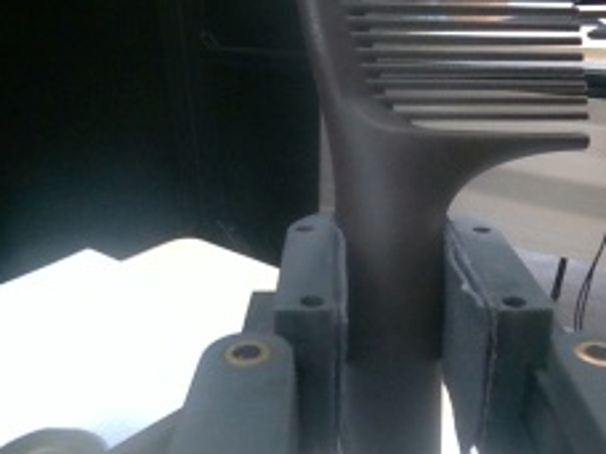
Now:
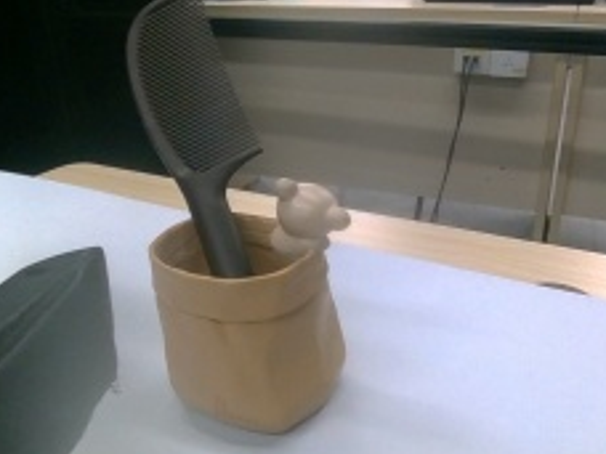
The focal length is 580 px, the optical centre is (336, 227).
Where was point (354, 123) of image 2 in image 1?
[497, 171]
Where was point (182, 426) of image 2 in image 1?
out of view
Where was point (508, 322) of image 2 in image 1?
out of view
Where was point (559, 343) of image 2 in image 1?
out of view
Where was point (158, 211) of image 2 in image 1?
hidden
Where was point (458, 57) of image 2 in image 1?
out of view
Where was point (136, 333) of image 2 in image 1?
out of view
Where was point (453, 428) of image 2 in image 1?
out of view
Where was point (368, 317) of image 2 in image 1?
out of view
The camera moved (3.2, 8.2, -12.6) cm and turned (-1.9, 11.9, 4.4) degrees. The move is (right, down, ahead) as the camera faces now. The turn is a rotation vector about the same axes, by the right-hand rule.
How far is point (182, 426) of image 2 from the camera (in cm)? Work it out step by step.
Match in image 1: out of view, so can't triangulate
Estimated depth ~ 26.0 cm
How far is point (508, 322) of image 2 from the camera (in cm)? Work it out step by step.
Match in image 1: out of view, so can't triangulate
Estimated depth ~ 32.5 cm
